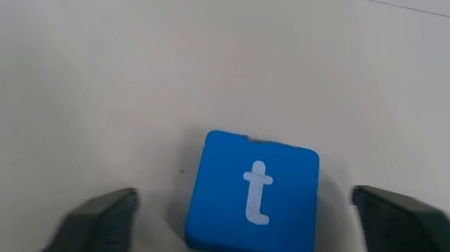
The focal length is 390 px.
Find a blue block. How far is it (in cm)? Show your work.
Position in the image: (253, 196)
Edge pixels: (195, 187), (315, 211)
Span in the image = √((315 - 195)² + (211 - 187)²) = 122 px
True span ≈ 3.0 cm
Distance = focal length · true span / span in the image = 390 · 3.0 / 122 = 9.6 cm
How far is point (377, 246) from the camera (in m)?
0.088
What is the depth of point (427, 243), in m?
0.069
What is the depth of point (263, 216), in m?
0.093
